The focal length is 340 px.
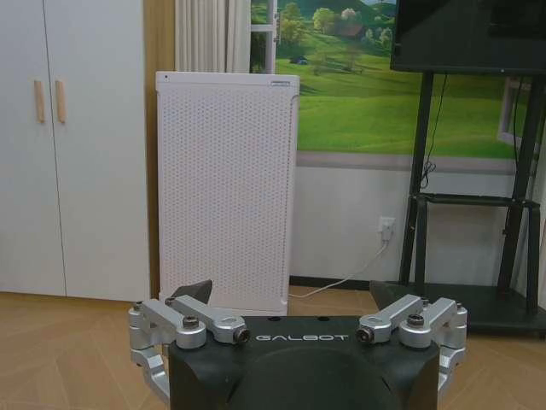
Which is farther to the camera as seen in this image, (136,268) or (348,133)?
(348,133)

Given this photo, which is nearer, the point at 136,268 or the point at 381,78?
the point at 136,268

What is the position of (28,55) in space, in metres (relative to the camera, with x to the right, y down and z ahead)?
(-0.993, -0.622, 1.341)

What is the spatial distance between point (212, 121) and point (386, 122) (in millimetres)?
953

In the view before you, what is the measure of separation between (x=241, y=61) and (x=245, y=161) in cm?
61.3

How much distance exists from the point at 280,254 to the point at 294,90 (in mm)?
652

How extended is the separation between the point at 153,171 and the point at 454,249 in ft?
5.307

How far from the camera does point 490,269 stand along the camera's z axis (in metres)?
1.852

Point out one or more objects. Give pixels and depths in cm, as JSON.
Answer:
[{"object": "tall white perforated appliance", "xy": [226, 187], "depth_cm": 135.3}, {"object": "black TV stand", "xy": [510, 246], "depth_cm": 170.8}, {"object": "wood floor", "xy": [60, 350], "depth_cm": 126.3}, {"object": "green landscape mural", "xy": [358, 95], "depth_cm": 174.5}]

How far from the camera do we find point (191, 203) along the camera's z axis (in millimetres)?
1378

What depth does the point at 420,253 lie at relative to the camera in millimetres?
1569

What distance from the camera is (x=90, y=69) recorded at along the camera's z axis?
133.3cm

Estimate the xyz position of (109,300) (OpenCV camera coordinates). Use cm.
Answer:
(-75.0, 41.3, 151.6)

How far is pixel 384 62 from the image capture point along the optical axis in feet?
5.593

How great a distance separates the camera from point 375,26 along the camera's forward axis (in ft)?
5.503

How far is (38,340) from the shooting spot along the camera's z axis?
1.316m

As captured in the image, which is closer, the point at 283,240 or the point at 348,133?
the point at 283,240

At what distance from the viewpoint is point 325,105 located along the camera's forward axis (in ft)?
5.801
